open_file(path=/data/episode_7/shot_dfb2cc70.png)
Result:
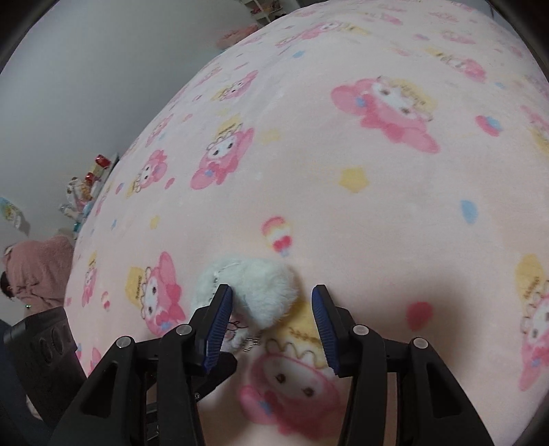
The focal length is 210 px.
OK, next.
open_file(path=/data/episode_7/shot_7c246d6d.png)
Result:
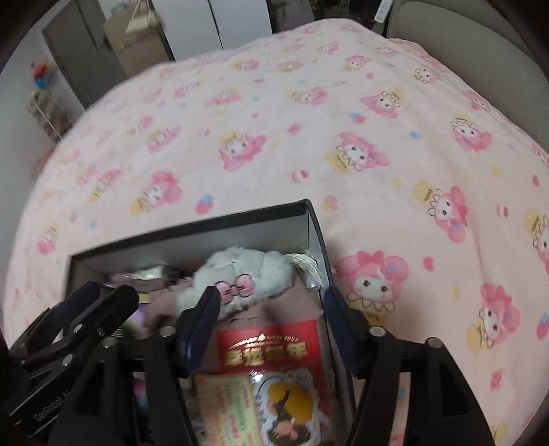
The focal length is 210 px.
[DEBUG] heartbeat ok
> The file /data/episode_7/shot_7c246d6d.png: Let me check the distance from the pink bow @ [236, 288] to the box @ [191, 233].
6.2cm
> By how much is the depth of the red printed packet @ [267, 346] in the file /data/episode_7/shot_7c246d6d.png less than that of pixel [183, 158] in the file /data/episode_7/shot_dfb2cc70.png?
8.2cm
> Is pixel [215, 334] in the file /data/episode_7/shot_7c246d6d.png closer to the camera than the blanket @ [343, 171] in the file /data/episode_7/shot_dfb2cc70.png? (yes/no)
No
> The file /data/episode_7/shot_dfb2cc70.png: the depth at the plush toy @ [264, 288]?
11.9cm
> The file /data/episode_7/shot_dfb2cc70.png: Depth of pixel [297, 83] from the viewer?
15.9cm
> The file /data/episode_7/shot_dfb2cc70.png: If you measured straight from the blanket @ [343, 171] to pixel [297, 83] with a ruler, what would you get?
10.7cm
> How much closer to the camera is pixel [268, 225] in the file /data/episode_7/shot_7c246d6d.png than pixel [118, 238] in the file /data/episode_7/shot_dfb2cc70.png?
7.1cm
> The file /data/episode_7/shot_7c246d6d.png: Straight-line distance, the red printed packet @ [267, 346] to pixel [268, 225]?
10.4cm
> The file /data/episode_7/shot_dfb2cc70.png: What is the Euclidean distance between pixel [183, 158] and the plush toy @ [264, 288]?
21.1cm
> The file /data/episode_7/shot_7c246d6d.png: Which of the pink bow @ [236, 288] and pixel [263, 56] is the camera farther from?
Pixel [263, 56]
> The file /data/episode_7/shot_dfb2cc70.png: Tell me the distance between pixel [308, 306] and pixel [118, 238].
27.9cm
